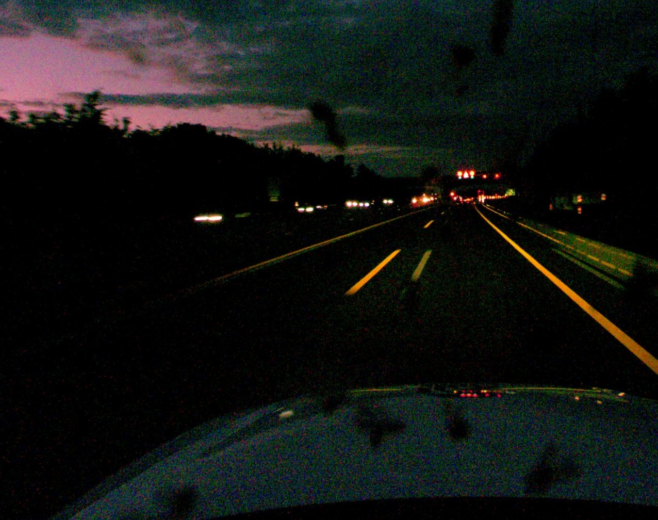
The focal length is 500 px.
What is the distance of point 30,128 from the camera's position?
190 feet

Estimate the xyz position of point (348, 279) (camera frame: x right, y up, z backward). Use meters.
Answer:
(0.45, -0.35, -9.63)

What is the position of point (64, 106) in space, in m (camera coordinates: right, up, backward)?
(-30.08, 18.34, -66.82)

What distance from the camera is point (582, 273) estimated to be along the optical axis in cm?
878

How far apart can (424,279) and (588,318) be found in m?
3.66

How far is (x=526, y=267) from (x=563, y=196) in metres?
27.2

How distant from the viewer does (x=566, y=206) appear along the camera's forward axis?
3352 centimetres

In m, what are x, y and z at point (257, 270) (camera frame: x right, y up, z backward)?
(-1.40, -0.18, -11.60)

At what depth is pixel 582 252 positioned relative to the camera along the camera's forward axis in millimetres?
10498

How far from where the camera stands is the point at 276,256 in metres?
14.0

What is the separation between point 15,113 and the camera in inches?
2324

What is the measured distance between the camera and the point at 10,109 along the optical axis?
193ft

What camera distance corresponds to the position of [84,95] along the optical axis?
70.0 meters

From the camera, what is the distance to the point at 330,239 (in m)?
18.8

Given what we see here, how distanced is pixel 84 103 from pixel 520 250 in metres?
68.9
